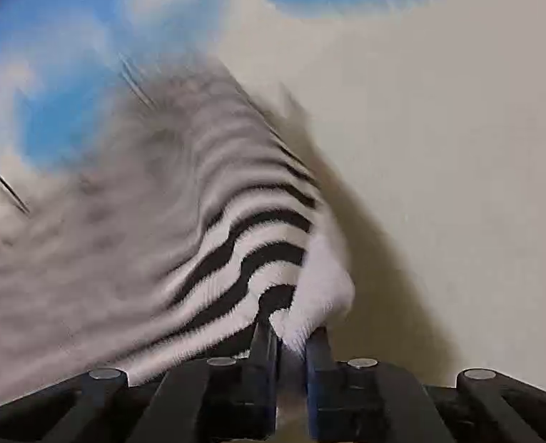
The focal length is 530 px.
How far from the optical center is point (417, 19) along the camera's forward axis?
34.2 cm

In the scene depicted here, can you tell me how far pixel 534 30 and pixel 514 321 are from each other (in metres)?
0.187

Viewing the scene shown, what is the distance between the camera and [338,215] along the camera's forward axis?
0.297 meters

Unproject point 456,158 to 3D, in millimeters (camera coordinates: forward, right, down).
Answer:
(279, 100, -34)

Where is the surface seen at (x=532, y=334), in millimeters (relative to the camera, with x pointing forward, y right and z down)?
(218, 116, 52)

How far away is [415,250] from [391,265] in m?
0.015

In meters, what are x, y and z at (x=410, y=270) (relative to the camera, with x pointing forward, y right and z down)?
(0.262, 0.069, 0.025)

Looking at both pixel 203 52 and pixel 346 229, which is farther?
pixel 203 52

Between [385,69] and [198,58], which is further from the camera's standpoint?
[198,58]

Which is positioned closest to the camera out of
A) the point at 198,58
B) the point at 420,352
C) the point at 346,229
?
the point at 420,352

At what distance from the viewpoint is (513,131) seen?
0.884ft

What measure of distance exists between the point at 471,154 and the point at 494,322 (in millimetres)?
96

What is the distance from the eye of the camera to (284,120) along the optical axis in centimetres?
35.1

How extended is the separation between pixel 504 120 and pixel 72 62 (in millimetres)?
476

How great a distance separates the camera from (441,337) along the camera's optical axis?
0.238 meters

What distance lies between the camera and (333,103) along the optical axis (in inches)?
13.34

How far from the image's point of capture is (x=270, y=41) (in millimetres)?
403

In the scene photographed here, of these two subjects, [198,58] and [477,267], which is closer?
[477,267]

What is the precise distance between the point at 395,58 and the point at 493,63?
0.220 ft

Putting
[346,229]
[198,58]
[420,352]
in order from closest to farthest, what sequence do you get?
[420,352] < [346,229] < [198,58]

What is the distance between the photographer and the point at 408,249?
0.879 ft

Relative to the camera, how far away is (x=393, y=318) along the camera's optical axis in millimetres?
254

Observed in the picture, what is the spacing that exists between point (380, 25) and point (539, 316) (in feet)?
0.761
